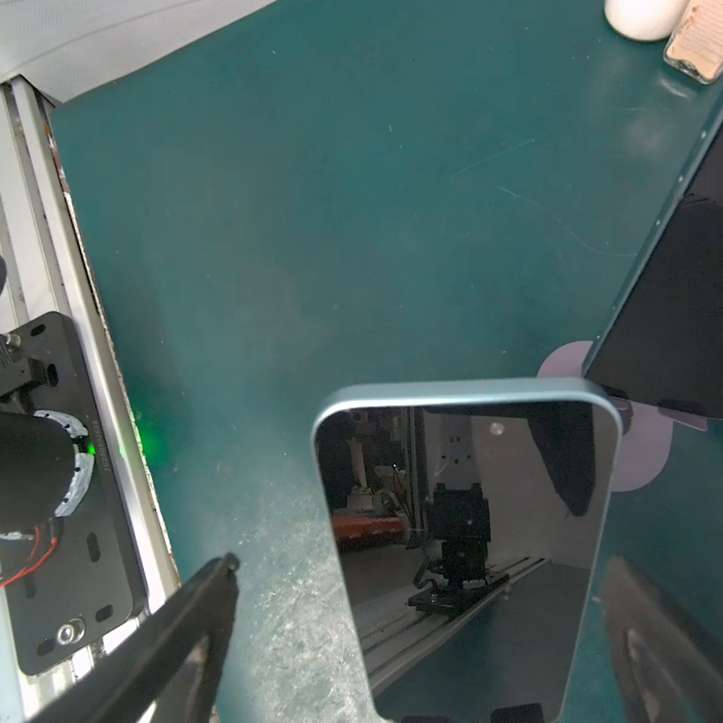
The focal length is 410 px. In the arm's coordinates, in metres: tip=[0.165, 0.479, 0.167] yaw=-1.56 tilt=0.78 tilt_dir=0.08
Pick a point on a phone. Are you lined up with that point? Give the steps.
Phone: pixel (466, 531)
Going straight down, the gripper lands at: (420, 566)
Gap right in the image ≈ 0.012 m
Gap up in the image ≈ 0.009 m
Image right, in the arm's axes = (cos(yaw), sin(yaw)) = (cos(-1.56), sin(-1.56)) = (0.011, -1.000)
Image up, in the arm's axes = (-sin(yaw), cos(yaw)) = (1.000, 0.011)
Move = gap right × image right + gap up × image up = 0.012 × (0.011, -1.000) + 0.009 × (1.000, 0.011) = (0.009, -0.012) m
New position = tip + move = (0.165, 0.479) + (0.009, -0.012) = (0.174, 0.467) m
Distance to move = √(0.009² + (-0.012)²) = 0.015 m
Lined up (within 0.02 m)? 0.015 < 0.02, so yes
